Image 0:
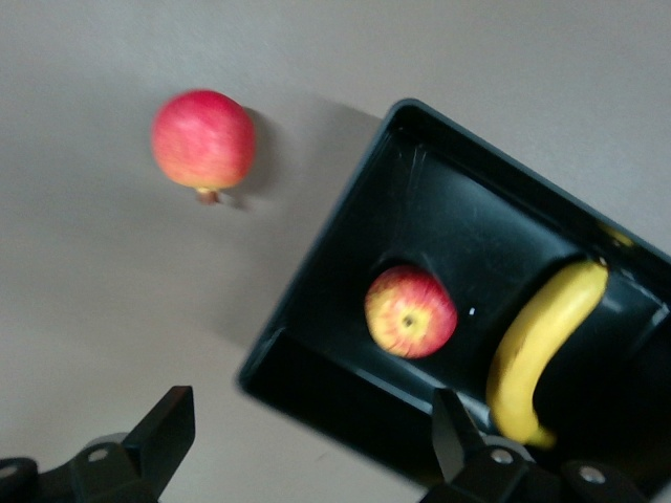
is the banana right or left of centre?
Right
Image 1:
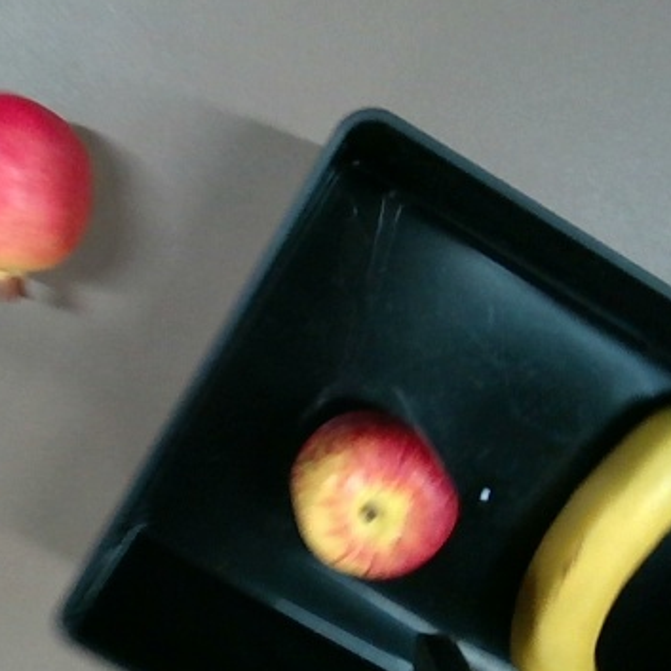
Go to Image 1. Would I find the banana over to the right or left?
Right
